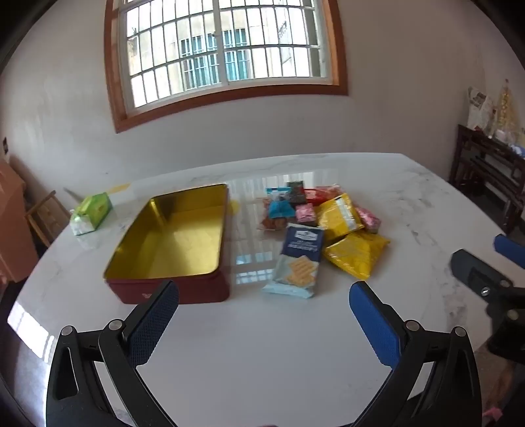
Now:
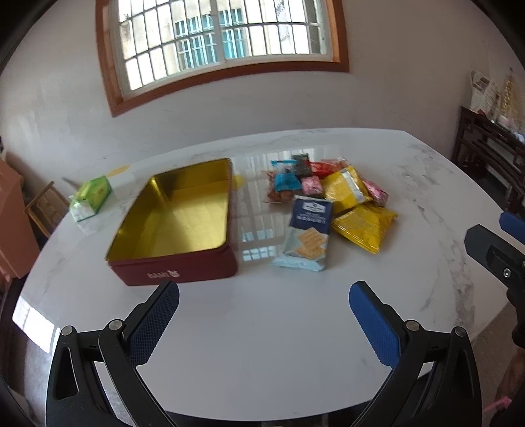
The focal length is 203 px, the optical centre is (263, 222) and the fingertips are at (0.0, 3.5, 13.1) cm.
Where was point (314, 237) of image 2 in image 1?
[304, 265]
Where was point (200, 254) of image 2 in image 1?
[194, 278]
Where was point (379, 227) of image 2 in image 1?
[370, 255]
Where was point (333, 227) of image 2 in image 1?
[324, 255]
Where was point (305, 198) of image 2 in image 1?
[298, 226]
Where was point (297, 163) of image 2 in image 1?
[292, 190]
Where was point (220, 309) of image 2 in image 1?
[212, 331]
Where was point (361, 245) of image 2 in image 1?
[351, 273]
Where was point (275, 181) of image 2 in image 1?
[269, 208]
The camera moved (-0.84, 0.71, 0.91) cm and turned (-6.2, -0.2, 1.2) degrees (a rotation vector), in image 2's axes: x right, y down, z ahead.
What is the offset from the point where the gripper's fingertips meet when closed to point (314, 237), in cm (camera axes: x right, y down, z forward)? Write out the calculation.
In image 1: (304, 265)
Lens distortion: small
Corrected for the turn = (304, 265) rotated by (6.2, 0.2, -1.2) degrees = (305, 242)
Disparity in x = 305 - 314 = -9 px, too small to triangulate
Estimated depth: about 23.7 cm
Right of the camera: about 6.1 cm
Down from the camera: about 1.9 cm
From the fingertips = (right, down, depth) - fingertips = (6.1, 1.9, 23.7) - (0.0, 3.5, 13.1) = (6.1, -1.6, 10.6) cm
Between the fingers? no
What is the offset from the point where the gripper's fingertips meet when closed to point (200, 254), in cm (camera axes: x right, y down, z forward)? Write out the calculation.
In image 1: (194, 278)
Lens distortion: small
Corrected for the turn = (194, 278) rotated by (6.2, 0.2, -1.2) degrees = (197, 256)
Disparity in x = 197 - 200 = -3 px, too small to triangulate
Estimated depth: about 19.7 cm
Right of the camera: about -6.4 cm
Down from the camera: about 3.3 cm
From the fingertips = (right, down, depth) - fingertips = (-6.4, 3.3, 19.7) - (0.0, 3.5, 13.1) = (-6.4, -0.2, 6.6) cm
Between the fingers? no
